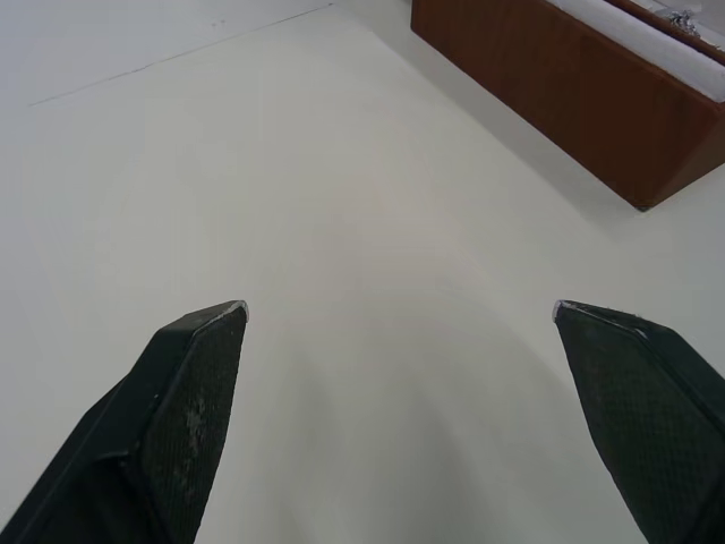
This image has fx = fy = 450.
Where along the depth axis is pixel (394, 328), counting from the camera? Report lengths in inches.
6.1 in
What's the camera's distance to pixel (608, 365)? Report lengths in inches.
3.1 in
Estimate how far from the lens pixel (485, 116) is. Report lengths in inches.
8.7 in
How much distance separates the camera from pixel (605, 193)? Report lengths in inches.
7.5 in
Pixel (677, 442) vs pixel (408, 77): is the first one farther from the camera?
no
